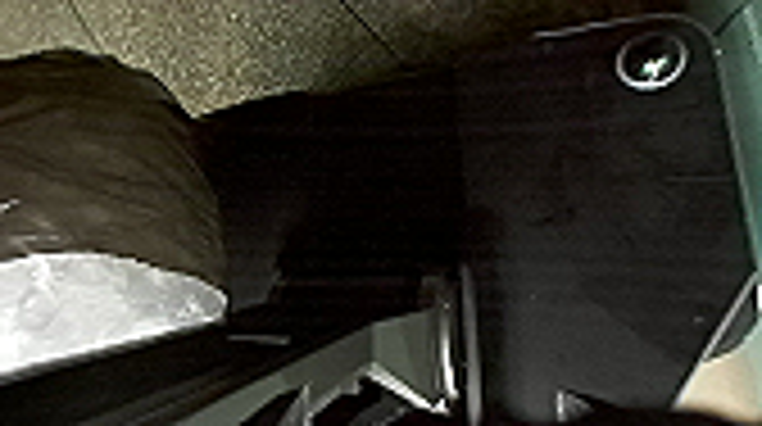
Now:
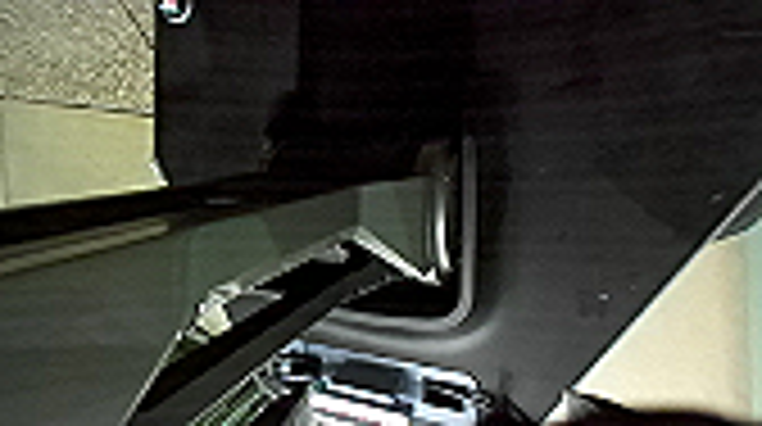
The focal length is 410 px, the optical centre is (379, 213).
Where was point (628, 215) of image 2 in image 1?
[620, 339]
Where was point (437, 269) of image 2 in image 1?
[446, 399]
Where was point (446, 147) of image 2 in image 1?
[445, 275]
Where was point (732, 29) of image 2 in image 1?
[678, 175]
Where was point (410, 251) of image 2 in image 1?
[419, 382]
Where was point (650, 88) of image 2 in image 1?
[620, 223]
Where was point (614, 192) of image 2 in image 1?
[604, 317]
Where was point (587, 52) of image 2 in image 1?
[560, 193]
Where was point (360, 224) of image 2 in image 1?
[374, 360]
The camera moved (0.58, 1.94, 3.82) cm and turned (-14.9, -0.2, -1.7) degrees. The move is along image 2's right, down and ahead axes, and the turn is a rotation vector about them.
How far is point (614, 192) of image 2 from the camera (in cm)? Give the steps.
In image 1: (604, 317)
Lens distortion: small
Corrected for the turn = (604, 317) rotated by (14.9, 0.2, 1.7) degrees = (597, 215)
Parallax in y = 215 − 192 = 23 px
Pixels from centre = 215 − 213 = 2 px
Depth = (focal length × move down − pixels from centre × move ahead) ÷ parallax = (410 × 1.94 − 2 × 3.82) ÷ 23 = (795.4 − 7.64) ÷ 23 = 787.76 ÷ 23 = 34.3 cm
